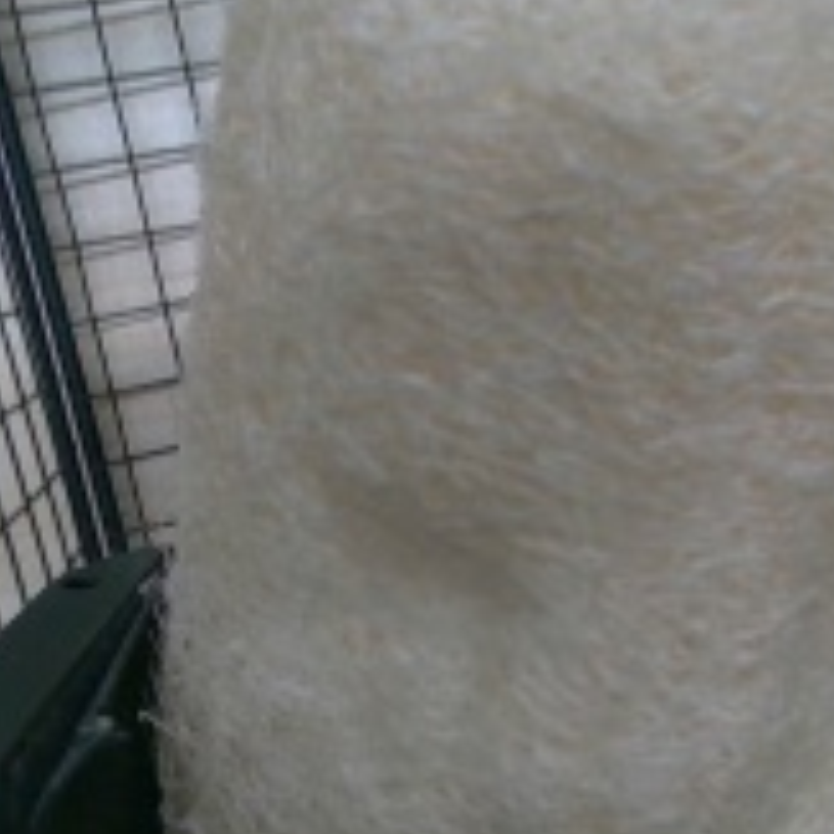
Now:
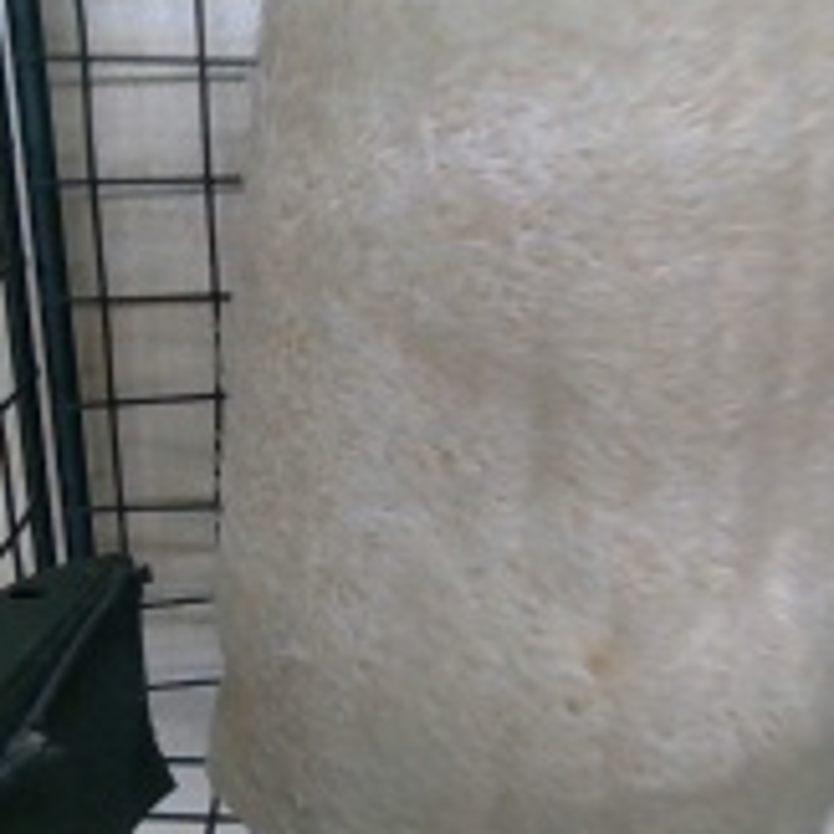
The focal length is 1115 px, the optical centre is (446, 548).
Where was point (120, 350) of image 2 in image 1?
[128, 426]
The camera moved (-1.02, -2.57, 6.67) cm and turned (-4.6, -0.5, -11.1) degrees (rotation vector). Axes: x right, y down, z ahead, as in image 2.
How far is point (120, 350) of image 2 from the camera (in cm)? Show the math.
In image 1: (128, 426)
Lens distortion: small
With the camera's turn undone = (128, 426) rotated by (4.6, 0.5, 11.1) degrees = (172, 276)
Parallax in y = 276 - 350 = -74 px
Pixels from centre = 276 - 548 = -272 px
Depth = (focal length * move down - pixels from centre * move ahead) / parallax = (1115 * (-2.57) - (-272) * 6.67) / (-74) = (-2865.55 - (-1814.24)) / (-74) = -1051.31 / (-74) = 14.2 cm
